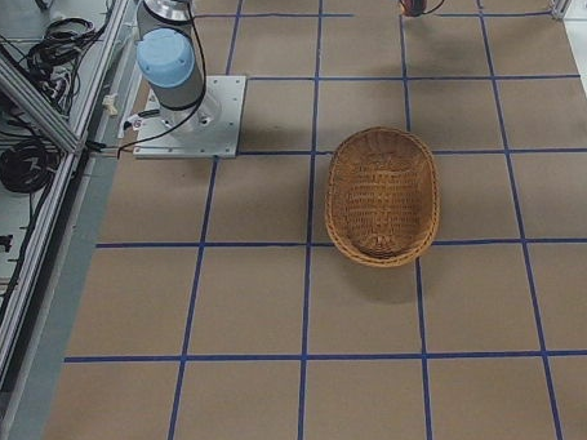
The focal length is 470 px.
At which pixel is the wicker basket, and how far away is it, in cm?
(383, 199), 109.2 cm
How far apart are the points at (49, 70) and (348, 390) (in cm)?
200.6
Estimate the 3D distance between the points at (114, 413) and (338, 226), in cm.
55.5
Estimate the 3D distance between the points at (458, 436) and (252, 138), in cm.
80.6
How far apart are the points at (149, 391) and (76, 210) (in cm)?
135.3
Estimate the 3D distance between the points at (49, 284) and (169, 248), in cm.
114.1
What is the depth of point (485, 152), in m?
1.177
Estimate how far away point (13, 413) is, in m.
1.633
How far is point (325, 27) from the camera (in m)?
1.392
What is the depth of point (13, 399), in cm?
165.2
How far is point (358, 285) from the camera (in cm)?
101.5
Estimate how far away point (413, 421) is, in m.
0.886
